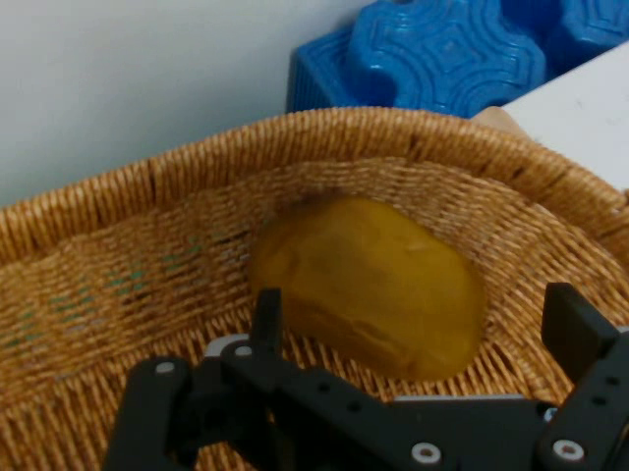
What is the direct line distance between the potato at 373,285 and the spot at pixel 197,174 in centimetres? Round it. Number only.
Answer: 7
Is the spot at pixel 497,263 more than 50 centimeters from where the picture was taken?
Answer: No.
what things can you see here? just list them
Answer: a yellowish-brown potato-like object, a woven basket, a blue patterned object, a black gripper
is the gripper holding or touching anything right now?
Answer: it doesn't look like it's holding anything, its fingers are open.
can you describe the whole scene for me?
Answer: a black gripper with open fingers is reaching over a brown woven basket with a lumpy yellowish-brown object inside. behind the basket there's a pale surface and a bright blue object with a raised pattern.
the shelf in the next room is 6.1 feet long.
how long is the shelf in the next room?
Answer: 6.1 feet
